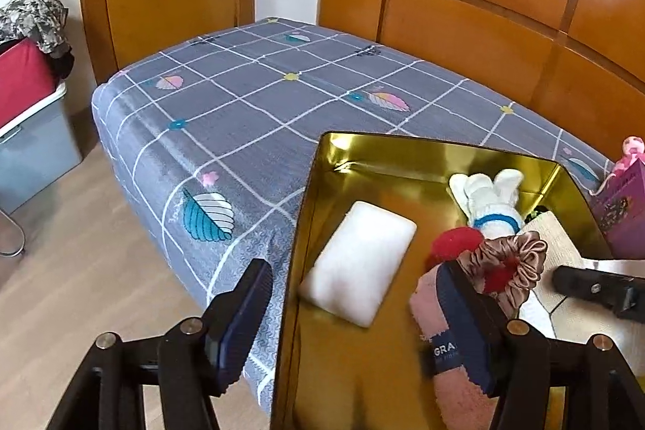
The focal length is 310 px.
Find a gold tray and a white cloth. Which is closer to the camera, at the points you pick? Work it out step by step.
Gold tray: at (354, 409), depth ≈ 16.3 cm
White cloth: at (351, 275), depth ≈ 21.9 cm
Depths: 16.3 < 21.9
Answer: gold tray
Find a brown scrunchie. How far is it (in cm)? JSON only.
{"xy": [526, 247], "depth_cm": 15.4}
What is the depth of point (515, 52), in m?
0.508
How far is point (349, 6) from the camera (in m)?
0.720
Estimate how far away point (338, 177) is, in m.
0.322
